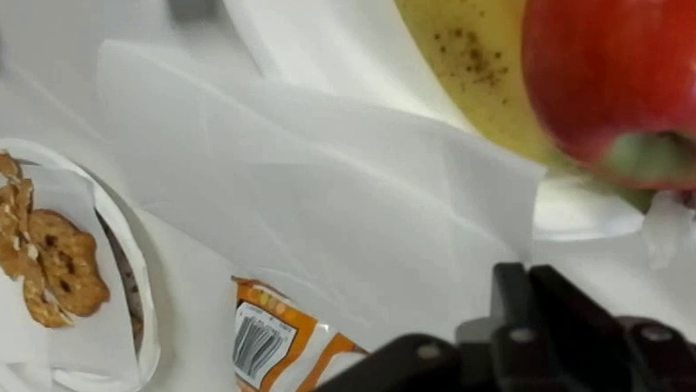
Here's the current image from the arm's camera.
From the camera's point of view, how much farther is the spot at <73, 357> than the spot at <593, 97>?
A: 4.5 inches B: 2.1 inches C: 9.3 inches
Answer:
C
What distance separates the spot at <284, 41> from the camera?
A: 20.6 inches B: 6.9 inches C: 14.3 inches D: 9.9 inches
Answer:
D
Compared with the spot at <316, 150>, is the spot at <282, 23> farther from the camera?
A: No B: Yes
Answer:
B
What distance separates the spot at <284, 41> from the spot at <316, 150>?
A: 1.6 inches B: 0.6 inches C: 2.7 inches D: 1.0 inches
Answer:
C
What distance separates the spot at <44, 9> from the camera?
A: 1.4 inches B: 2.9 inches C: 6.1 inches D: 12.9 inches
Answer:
D
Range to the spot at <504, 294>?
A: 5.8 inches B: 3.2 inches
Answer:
A
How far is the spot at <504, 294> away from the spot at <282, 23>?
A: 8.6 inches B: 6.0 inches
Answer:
B
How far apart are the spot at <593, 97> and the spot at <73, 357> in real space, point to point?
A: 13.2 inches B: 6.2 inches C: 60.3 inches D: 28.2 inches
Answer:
A
